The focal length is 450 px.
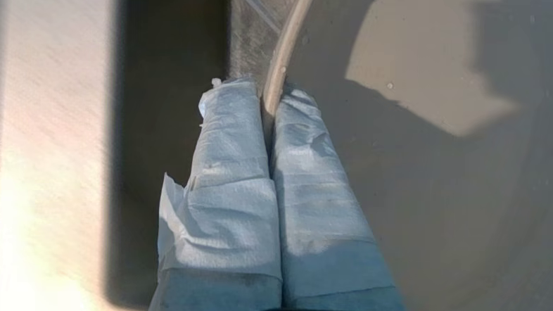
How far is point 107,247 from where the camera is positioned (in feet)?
1.307

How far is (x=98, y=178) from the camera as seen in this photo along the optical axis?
1.319 ft

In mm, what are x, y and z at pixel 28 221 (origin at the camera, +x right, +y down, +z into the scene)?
(-245, 66, 425)

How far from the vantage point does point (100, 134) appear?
15.93 inches

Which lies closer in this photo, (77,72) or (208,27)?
(77,72)

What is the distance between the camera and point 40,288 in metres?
0.413

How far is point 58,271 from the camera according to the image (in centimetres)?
40.9

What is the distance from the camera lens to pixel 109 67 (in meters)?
0.406

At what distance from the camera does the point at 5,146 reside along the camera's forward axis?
43.8cm

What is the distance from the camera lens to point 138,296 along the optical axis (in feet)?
1.374

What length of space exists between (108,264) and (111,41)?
8.13 inches

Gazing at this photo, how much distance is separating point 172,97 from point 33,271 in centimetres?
22.5

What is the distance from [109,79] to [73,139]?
6.8cm

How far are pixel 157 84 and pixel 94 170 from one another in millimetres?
118

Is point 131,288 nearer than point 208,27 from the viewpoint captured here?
Yes

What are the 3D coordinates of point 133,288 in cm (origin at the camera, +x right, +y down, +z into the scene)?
(-13.4, 12.3, 41.6)

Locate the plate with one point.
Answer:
(469, 110)
